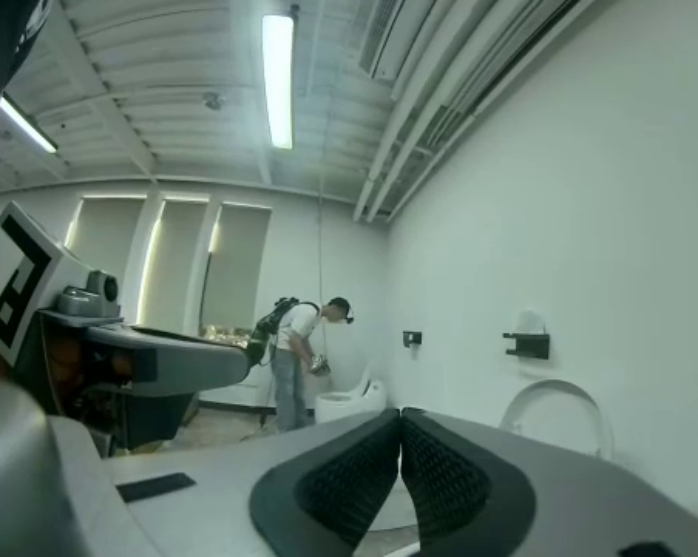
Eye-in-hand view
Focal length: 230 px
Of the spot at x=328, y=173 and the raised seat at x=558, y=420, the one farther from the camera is the spot at x=328, y=173.
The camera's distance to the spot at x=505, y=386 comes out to 0.8 m.
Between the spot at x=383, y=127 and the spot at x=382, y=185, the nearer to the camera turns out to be the spot at x=383, y=127.
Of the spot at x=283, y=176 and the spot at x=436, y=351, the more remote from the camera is the spot at x=283, y=176.
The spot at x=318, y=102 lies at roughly 1.9 m from the camera.
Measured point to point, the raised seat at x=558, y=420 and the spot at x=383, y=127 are 2.5 m apart.
